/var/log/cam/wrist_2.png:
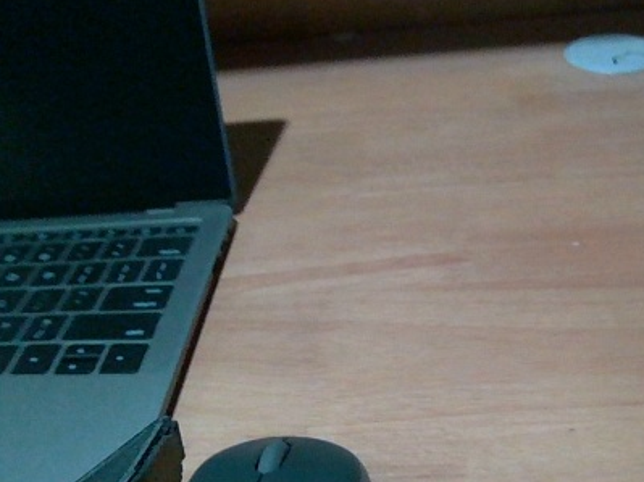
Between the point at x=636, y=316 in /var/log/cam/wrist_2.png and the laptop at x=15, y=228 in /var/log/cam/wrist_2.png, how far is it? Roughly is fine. 329 mm
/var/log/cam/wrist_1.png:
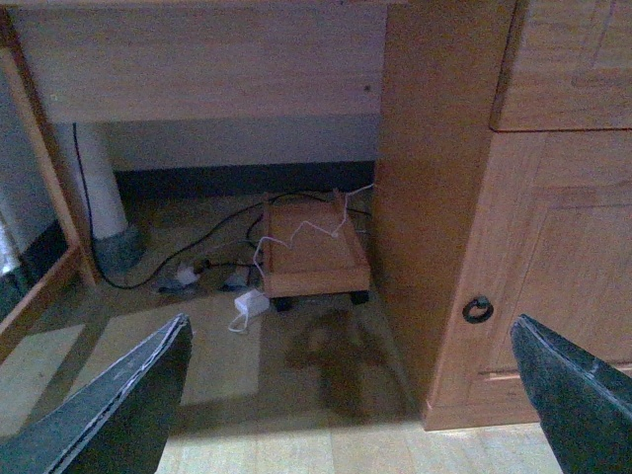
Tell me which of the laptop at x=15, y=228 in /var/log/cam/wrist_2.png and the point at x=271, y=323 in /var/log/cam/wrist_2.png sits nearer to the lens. the point at x=271, y=323 in /var/log/cam/wrist_2.png
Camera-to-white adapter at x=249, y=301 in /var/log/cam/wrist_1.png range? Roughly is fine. 917 mm
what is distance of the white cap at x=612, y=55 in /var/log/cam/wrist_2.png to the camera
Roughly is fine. 482 mm
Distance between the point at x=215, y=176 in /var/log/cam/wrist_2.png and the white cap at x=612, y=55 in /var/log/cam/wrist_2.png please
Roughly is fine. 319 mm
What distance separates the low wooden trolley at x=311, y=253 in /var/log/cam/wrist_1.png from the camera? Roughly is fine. 1036 mm
